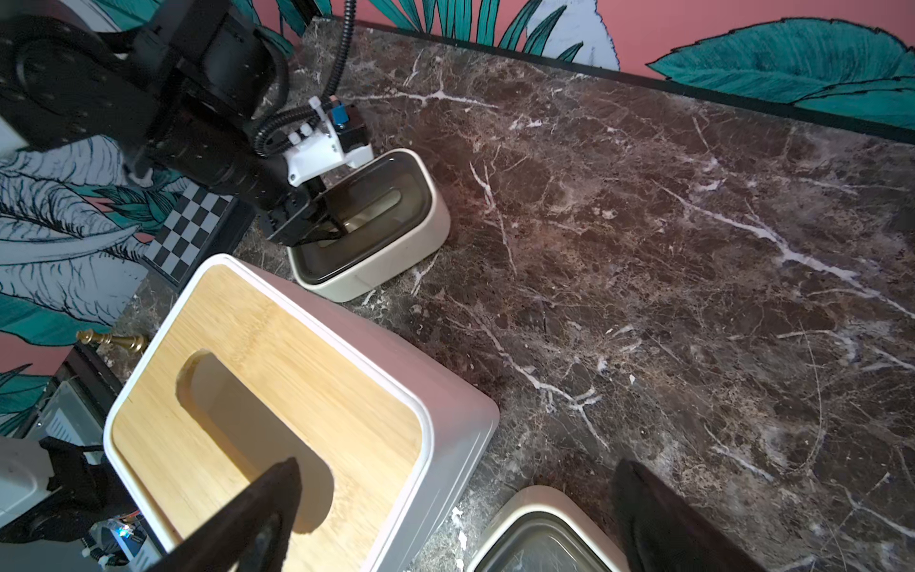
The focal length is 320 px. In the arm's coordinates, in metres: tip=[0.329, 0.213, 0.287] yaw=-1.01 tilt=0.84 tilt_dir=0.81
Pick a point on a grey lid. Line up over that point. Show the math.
Grey lid: pixel (538, 545)
Spot straight below the gripper: (519, 434)
Offset right in the image ~ 0.016 m
Offset up in the image ~ -0.075 m
Image right, in the arm's axes = (cos(yaw), sin(yaw)) = (cos(-1.01), sin(-1.01)) = (0.532, -0.847)
Image up, in the arm's axes = (-sin(yaw), cos(yaw)) = (0.847, 0.532)
Move = offset right * image right + offset up * image up = 0.016 * (0.532, -0.847) + (-0.075) * (0.847, 0.532) = (-0.055, -0.053) m
Target = tip + move = (0.329, 0.213) + (-0.055, -0.053) = (0.274, 0.160) m
Distance to move = sqrt((-0.055)**2 + (-0.053)**2) = 0.076 m
Lined up before the move (within 0.02 m)? 0.076 >= 0.02, so no
